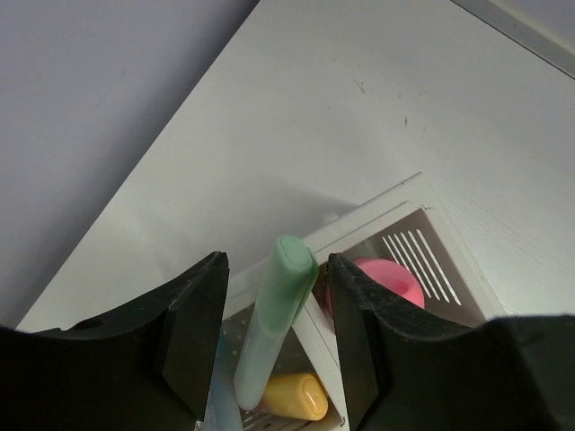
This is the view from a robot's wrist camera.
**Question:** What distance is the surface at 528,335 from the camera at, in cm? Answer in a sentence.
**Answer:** The estimated depth of the surface at 528,335 from the camera is 3 centimeters.

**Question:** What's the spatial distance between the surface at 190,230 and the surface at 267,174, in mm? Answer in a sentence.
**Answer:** The Euclidean distance from the surface at 190,230 to the surface at 267,174 measures 83 millimeters.

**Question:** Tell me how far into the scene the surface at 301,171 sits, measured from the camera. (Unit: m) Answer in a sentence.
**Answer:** The estimated depth of the surface at 301,171 from the camera is 0.32 meters.

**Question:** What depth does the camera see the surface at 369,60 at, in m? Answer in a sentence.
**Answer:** The z-distance from the camera to the surface at 369,60 is 0.34 meters.

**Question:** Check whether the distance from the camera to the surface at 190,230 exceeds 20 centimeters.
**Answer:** yes

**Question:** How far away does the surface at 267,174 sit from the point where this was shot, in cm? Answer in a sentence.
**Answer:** From where the picture was taken, the surface at 267,174 is about 31 centimeters away.

